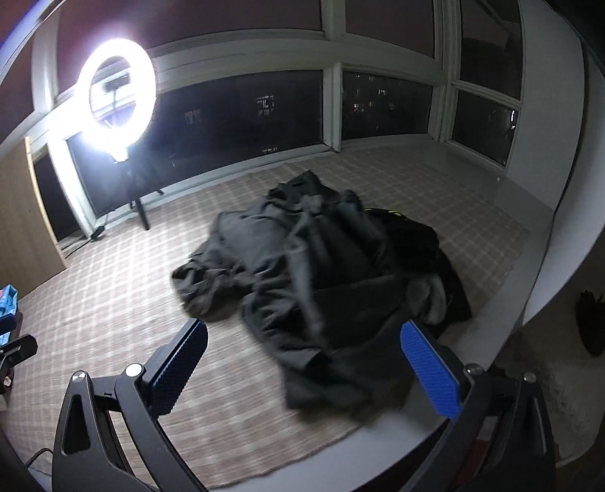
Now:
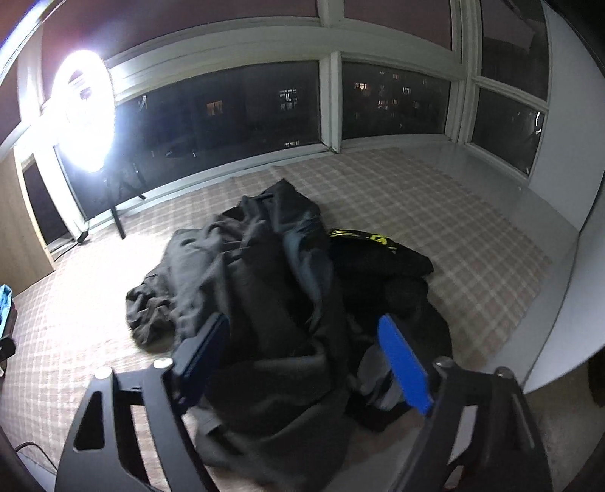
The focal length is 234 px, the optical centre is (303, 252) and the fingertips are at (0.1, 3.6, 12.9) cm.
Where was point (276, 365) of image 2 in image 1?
[366, 283]
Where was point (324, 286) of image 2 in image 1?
[383, 232]
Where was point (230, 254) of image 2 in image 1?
[312, 211]
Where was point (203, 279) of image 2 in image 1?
[297, 228]
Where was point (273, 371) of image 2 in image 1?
[365, 287]
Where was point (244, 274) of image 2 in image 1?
[327, 223]
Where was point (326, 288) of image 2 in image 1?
[384, 233]
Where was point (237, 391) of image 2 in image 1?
[343, 305]
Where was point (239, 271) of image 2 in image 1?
[323, 222]
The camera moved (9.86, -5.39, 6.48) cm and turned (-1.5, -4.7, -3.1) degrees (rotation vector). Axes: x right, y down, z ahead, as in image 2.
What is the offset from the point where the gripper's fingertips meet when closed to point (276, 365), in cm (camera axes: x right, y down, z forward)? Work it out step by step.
Match in image 1: (366, 283)
Lens distortion: small
With the camera's turn undone = (366, 283) rotated by (1.5, 4.7, 3.1) degrees = (385, 281)
Disparity in x = 385 - 276 = 109 px
Pixels from centre = 385 - 303 = 82 px
Depth = (focal length * move right - pixels from centre * move ahead) / disparity = (234 * 9.86 - 82 * 6.48) / 109 = (2307.24 - 531.36) / 109 = 1775.88 / 109 = 16.3 cm
Right of the camera: about -2.1 cm
Down from the camera: about 8.6 cm
From the fingertips = (right, down, depth) - fingertips = (-2.1, 8.6, 16.3) - (0.1, 3.6, 12.9) = (-2.2, 5.0, 3.4) cm
If I closed now, would that point be between the fingertips? no
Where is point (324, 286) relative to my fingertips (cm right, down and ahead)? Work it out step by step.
Match in image 1: (383, 232)
Lens distortion: small
With the camera's turn undone = (383, 232) rotated by (1.5, 4.7, 3.1) degrees = (407, 230)
Disparity in x = 407 - 324 = 83 px
Pixels from centre = 407 - 303 = 104 px
Depth = (focal length * move right - pixels from centre * move ahead) / disparity = (234 * 9.86 - 104 * 6.48) / 83 = (2307.24 - 673.92) / 83 = 1633.32 / 83 = 19.7 cm
Right of the camera = (x - centre x) * depth / focal length = (324 - 303) * 19.7 / 234 = 1.8 cm
Down from the camera = (y - centre y) * depth / focal length = (286 - 252) * 19.7 / 234 = 2.9 cm
From the fingertips = (right, down, depth) - fingertips = (1.8, 2.9, 19.7) - (0.1, 3.6, 12.9) = (1.7, -0.7, 6.8) cm
If I closed now, would that point be between the fingertips? no
